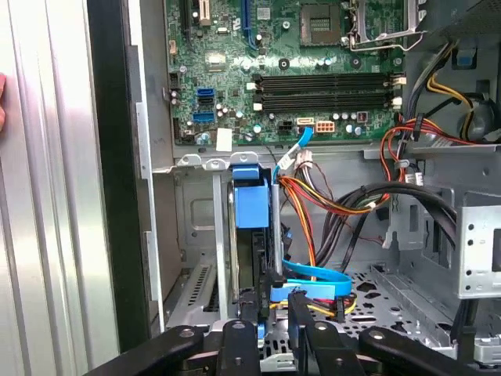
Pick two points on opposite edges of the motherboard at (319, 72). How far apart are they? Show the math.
Physical size ≈ 24.7 cm
Edges: (169, 72), (401, 72)
Size in pixels = 401 - 169 = 232 px
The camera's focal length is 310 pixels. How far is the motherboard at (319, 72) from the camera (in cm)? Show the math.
Distance from the camera = focal length * physical size / size in pixels = 310 * 24.7 / 232 = 33.0 cm
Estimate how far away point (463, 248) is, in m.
0.20
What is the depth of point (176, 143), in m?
0.34
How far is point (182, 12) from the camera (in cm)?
32.0
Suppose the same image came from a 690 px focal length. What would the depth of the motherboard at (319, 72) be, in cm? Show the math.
Distance from the camera = focal length * physical size / size in pixels = 690 * 24.7 / 232 = 73.5 cm
